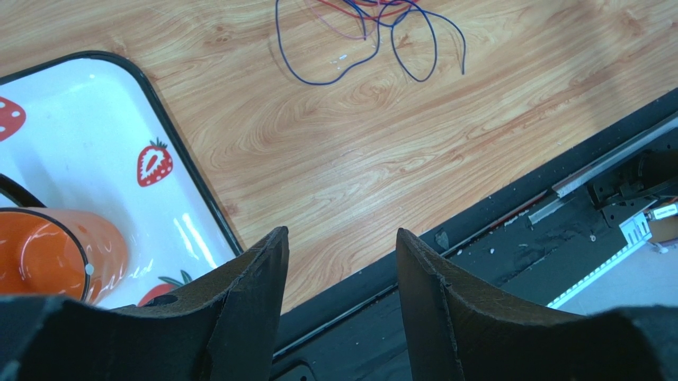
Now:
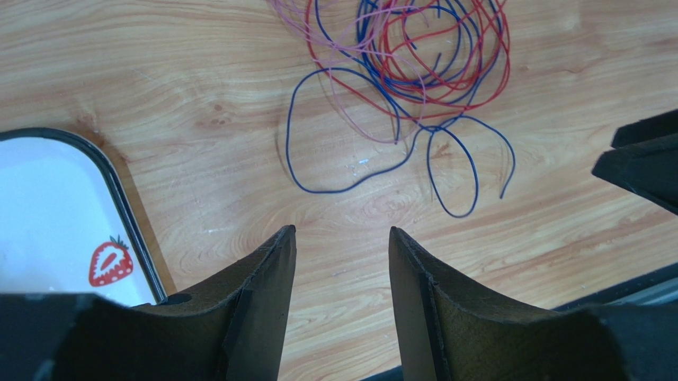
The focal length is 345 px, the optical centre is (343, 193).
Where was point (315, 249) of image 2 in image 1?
[321, 134]
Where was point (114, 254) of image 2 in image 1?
[155, 156]
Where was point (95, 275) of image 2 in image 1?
[142, 176]
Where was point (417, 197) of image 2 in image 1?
[394, 80]
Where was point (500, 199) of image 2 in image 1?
[463, 75]
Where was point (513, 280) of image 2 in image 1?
[496, 144]
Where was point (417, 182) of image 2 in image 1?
[390, 68]
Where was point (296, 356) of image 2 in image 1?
[326, 236]
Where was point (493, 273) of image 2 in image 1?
[477, 140]
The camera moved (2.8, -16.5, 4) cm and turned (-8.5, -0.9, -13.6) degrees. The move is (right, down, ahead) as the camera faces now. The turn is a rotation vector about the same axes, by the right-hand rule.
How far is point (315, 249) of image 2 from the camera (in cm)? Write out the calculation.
Same point in image 1: (321, 134)
Lens distortion: small
Corrected for the turn = (321, 134) rotated by (8.5, 0.9, 13.6) degrees = (347, 77)
Shift in y = 77 − 249 = -172 px
Pixels from centre = 77 − 193 = -116 px
Depth = (focal length × move down − pixels from centre × move ahead) / shift = (345 × (-16.5) − (-116) × 4) / (-172) = (-5692.5 − (-464)) / (-172) = -5228.5 / (-172) = 30.4 cm
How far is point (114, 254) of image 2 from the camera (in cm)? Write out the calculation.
Same point in image 1: (155, 156)
Lens distortion: small
Corrected for the turn = (155, 156) rotated by (8.5, 0.9, 13.6) degrees = (176, 60)
Shift in y = 60 − 254 = -194 px
Pixels from centre = 60 − 193 = -133 px
Depth = (focal length × move down − pixels from centre × move ahead) / shift = (345 × (-16.5) − (-133) × 4) / (-194) = (-5692.5 − (-532)) / (-194) = -5160.5 / (-194) = 26.6 cm
